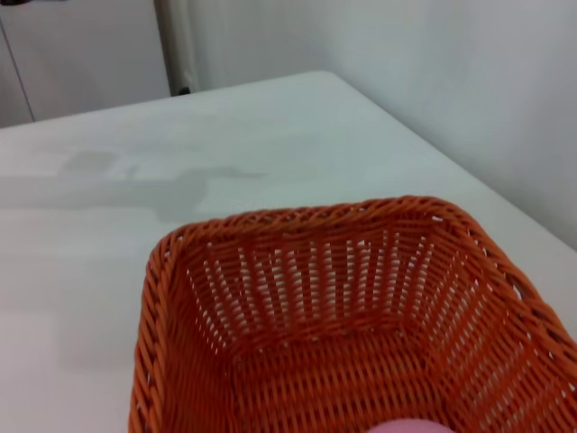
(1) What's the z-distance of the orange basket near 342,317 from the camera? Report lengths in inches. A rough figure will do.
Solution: The orange basket near 342,317 appears at a camera distance of 16 in.
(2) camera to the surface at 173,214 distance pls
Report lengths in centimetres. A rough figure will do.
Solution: The distance from the camera to the surface at 173,214 is 56 cm.
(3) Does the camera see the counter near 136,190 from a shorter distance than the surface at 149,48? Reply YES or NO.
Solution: YES
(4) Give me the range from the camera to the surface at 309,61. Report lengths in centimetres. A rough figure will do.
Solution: The surface at 309,61 lies at roughly 98 cm from the camera.
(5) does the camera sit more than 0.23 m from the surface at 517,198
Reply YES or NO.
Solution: YES
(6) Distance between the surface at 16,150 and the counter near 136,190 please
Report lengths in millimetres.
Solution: The vector from the surface at 16,150 to the counter near 136,190 has a length of 204 mm.
